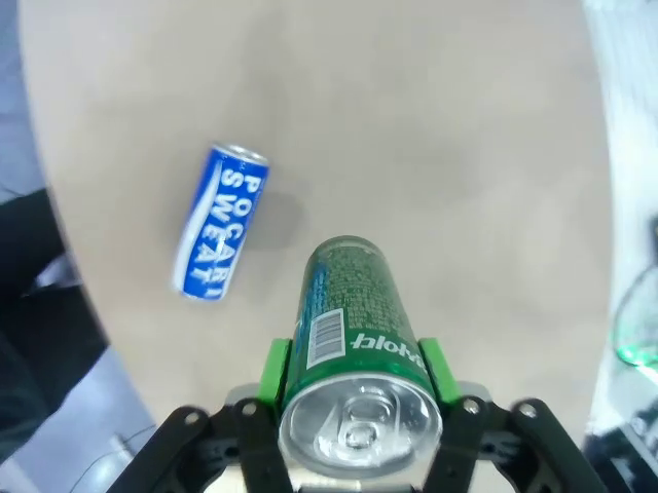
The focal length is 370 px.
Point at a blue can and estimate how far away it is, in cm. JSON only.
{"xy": [231, 185], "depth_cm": 27.8}
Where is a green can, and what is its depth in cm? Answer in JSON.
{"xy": [362, 415], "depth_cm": 10.7}
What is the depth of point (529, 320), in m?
0.366
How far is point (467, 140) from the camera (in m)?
0.309
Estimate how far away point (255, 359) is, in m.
0.387
